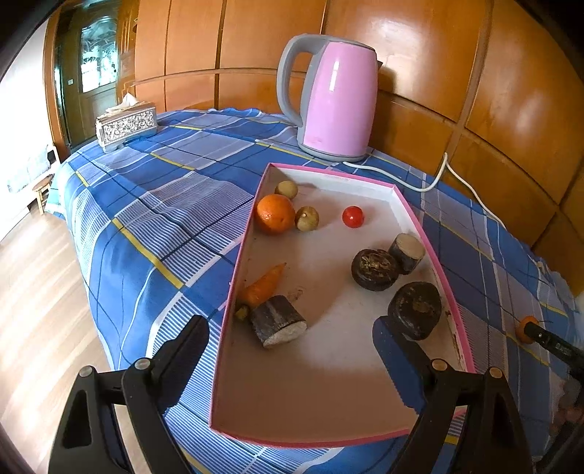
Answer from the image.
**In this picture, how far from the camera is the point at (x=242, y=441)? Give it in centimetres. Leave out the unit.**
8

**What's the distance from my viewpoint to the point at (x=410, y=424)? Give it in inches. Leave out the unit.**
4

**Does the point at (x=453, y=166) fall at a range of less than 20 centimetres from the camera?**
No

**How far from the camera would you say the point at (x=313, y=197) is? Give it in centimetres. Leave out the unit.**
29

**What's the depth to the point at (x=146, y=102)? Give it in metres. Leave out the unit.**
0.41

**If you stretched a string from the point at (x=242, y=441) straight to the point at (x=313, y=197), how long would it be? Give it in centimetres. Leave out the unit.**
27

